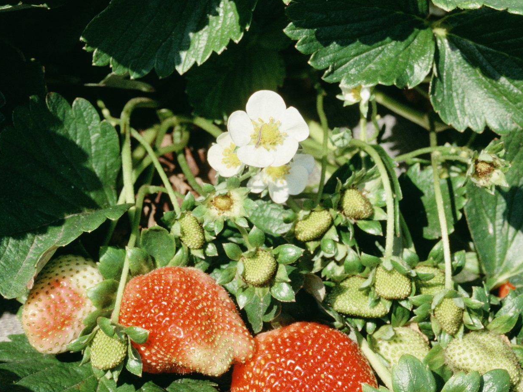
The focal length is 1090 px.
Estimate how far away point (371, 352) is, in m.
0.369
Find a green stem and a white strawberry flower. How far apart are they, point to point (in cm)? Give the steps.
Green stem: pixel (441, 207), depth ~ 38.1 cm
White strawberry flower: pixel (267, 131), depth ~ 37.4 cm
Offset across the image ~ 6.6 cm
Depth offset = 38.1 - 37.4 = 0.7 cm
Distance = sqrt(offset across the image**2 + depth offset**2) = sqrt(6.6**2 + 0.7**2) = 6.6 cm
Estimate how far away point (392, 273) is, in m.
0.362
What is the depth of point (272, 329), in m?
0.380
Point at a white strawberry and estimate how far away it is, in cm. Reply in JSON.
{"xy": [60, 303], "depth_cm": 36.5}
